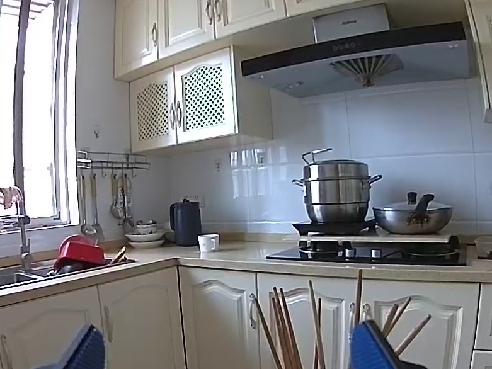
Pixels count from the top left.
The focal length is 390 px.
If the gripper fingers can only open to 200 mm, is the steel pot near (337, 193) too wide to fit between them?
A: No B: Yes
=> B
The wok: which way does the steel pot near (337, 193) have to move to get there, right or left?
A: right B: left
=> A
